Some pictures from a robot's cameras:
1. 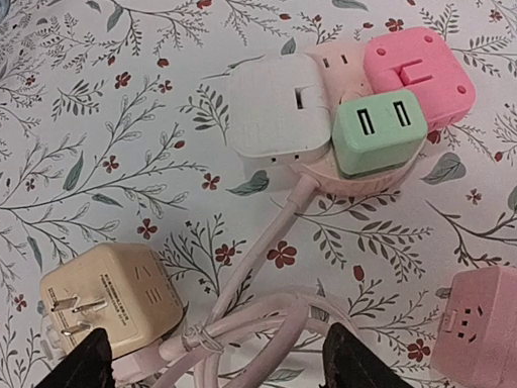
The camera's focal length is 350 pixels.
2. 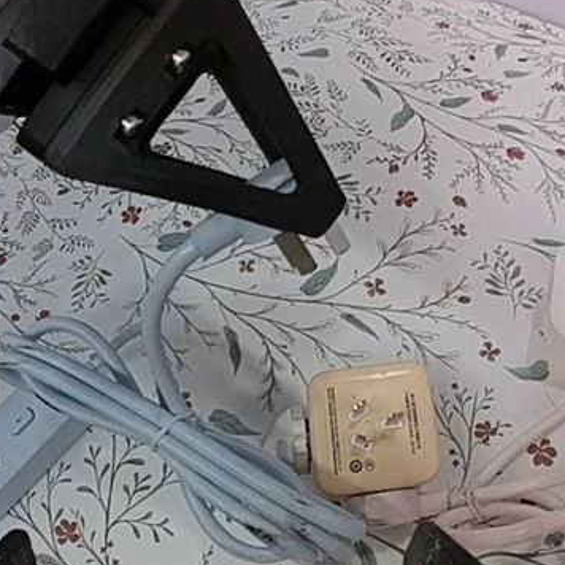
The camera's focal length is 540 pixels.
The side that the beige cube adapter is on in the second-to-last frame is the left.
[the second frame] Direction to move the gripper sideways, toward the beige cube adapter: right.
